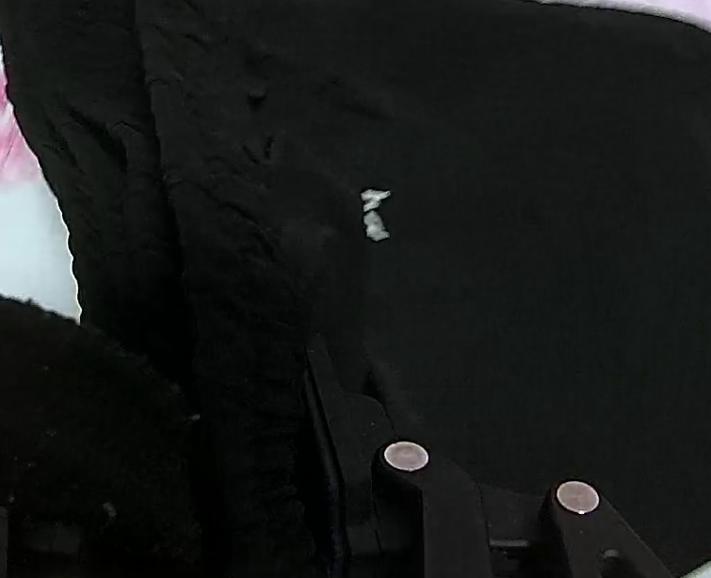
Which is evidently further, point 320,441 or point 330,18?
point 330,18

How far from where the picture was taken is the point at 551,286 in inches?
8.15

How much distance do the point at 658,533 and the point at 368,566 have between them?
19.2 cm

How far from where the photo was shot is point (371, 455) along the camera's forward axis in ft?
0.290

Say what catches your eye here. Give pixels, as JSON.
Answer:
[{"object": "bunched elastic waistband", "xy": [146, 91]}]

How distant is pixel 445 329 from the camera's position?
0.193 m

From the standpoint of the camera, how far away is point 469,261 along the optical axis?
19.8 centimetres

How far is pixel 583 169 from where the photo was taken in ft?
0.703

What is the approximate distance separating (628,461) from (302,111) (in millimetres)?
182

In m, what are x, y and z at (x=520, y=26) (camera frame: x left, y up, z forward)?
(-0.072, 0.102, 0.215)

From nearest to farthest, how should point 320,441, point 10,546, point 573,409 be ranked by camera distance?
point 10,546 → point 320,441 → point 573,409

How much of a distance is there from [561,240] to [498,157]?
0.039 m

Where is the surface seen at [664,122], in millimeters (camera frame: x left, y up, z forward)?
(-141, 65, 225)

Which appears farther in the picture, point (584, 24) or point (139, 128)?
point (584, 24)

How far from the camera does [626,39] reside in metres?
0.227

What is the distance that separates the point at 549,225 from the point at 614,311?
1.71 inches

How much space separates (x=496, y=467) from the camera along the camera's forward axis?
0.197 metres

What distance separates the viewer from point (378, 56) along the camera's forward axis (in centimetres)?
19.8
